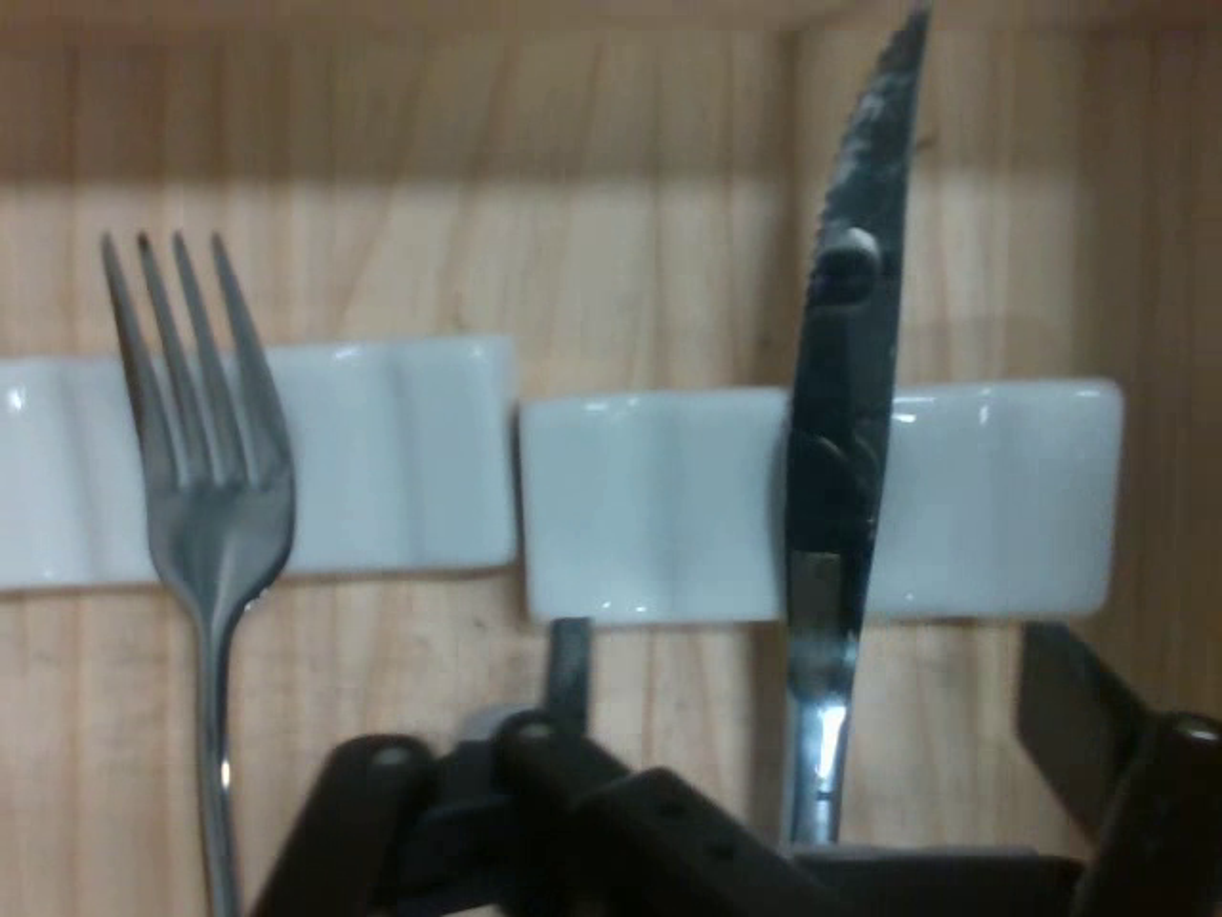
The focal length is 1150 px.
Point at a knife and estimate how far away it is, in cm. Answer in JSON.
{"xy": [841, 461], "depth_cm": 20.8}
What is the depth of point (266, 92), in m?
0.23
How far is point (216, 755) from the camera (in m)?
0.23
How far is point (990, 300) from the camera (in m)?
0.23
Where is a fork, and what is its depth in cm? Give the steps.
Location: (209, 495)
Edges: (159, 577), (287, 556)
Size in the image = sqrt((287 - 159)^2 + (577 - 556)^2) = 130 px
True size ≈ 2.4 cm
Distance from the camera = focal length * true size / size in the image = 1150 * 2.4 / 130 = 21.2 cm
